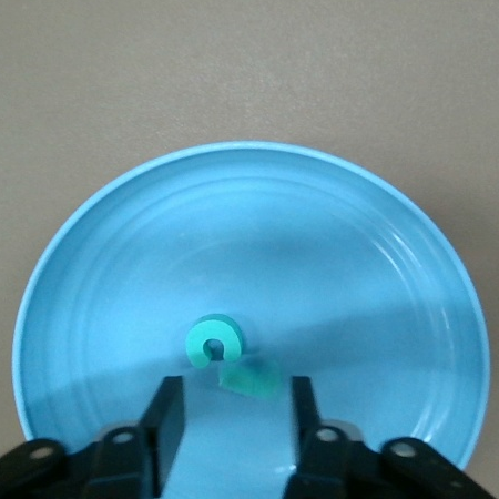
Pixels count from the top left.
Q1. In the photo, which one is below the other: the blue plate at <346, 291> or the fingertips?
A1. In the photo, the fingertips are below the blue plate at <346, 291>.

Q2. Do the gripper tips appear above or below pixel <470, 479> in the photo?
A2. The gripper tips appear above pixel <470, 479> in the photo.

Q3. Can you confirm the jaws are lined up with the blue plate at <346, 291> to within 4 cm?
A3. No.

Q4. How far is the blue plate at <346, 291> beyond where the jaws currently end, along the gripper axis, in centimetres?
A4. 2.9 cm along the approach axis.

